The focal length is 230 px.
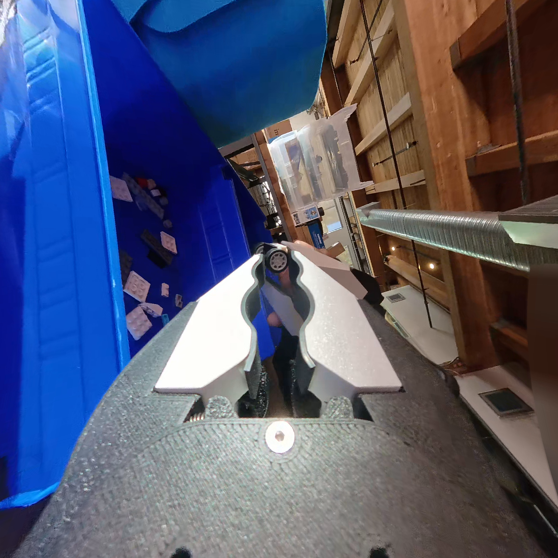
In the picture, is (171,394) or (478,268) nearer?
(171,394)

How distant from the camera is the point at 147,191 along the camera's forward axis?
0.30 meters

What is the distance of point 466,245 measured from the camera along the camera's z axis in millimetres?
2435

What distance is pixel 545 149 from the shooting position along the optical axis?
2024 millimetres

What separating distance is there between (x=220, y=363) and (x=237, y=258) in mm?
244

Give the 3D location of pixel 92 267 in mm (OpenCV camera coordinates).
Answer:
(-82, -5, 102)

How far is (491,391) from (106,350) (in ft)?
15.94

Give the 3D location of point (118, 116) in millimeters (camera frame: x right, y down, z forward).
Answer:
(-160, -163, 234)

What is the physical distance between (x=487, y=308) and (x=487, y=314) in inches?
4.11

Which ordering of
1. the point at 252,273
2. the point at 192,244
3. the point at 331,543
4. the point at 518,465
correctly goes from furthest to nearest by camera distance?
the point at 518,465
the point at 192,244
the point at 252,273
the point at 331,543

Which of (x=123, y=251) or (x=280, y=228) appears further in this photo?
(x=280, y=228)

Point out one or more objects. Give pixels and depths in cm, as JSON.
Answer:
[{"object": "small lego wheel assembly", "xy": [277, 262], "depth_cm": 14.3}, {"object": "metal duct", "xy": [438, 232], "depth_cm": 287.4}, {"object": "blue bin", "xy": [90, 211], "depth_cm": 10.7}]

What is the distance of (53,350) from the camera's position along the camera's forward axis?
0.339 ft

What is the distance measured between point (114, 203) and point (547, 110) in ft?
11.80

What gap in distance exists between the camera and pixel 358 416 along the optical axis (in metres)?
0.06

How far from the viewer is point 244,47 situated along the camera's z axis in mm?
224

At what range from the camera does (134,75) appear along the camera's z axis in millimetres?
210

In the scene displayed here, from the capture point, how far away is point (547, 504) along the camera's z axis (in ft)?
8.20
